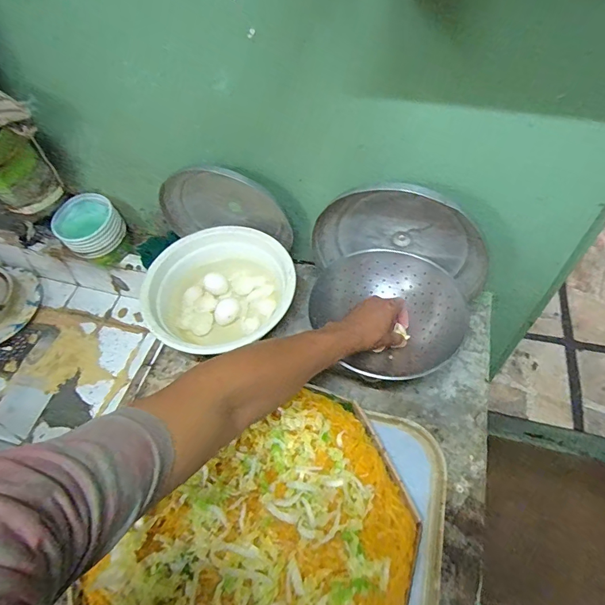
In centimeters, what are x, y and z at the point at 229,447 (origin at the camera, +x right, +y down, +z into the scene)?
(-9.8, 19.5, 55.5)

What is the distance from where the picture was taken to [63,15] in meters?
0.58

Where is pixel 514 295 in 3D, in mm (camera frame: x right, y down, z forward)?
(376, -13, 731)

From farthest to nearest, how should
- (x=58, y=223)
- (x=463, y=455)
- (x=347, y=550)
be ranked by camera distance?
(x=58, y=223) → (x=463, y=455) → (x=347, y=550)

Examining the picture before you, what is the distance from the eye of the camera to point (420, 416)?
24.81 inches

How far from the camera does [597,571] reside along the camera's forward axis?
46.13 inches

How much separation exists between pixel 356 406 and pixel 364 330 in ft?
0.38

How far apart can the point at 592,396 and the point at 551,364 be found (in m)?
0.14

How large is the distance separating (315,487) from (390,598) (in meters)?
0.14

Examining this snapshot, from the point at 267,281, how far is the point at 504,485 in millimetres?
1102

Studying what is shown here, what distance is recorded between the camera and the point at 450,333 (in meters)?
0.64

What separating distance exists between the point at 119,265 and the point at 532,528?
1.40 metres

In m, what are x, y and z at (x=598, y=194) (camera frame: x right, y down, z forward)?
(0.391, -0.142, 0.545)

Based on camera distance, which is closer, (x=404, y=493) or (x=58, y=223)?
(x=404, y=493)

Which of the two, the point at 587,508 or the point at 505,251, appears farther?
the point at 587,508

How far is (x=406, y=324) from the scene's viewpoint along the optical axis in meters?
0.67

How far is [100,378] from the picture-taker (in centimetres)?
81.5

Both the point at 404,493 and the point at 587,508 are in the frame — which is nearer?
the point at 404,493

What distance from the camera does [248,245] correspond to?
2.485 feet

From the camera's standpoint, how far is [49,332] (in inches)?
34.72

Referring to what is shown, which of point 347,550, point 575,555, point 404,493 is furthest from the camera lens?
point 575,555

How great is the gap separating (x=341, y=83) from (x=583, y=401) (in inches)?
48.33

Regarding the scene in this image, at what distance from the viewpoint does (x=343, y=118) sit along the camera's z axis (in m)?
0.58
